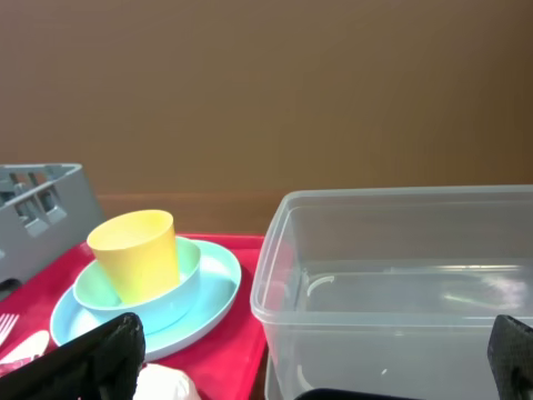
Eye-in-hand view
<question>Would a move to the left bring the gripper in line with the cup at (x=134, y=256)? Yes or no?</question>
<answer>Yes.</answer>
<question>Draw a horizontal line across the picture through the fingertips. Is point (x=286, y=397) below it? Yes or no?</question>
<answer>Yes.</answer>
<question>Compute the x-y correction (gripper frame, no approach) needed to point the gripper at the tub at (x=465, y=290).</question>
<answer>6.0 in to the right, 6.7 in down.</answer>
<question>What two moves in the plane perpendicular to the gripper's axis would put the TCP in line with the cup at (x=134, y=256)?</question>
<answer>6.5 in to the left, 4.3 in down.</answer>
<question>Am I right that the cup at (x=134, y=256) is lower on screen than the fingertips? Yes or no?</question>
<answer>No.</answer>
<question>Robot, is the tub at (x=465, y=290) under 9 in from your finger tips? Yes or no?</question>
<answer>No.</answer>
